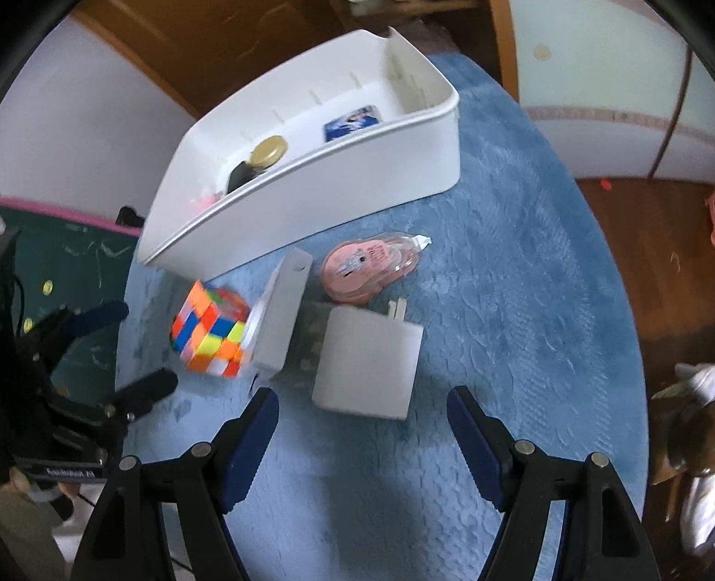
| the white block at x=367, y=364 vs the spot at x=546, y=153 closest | The white block at x=367, y=364 |
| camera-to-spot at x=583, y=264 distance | 14.6 cm |
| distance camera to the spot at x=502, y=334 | 15.5 cm |
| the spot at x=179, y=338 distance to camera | 19.4 cm |
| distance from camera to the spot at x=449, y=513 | 12.6 cm |
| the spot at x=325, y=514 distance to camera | 15.2 cm |
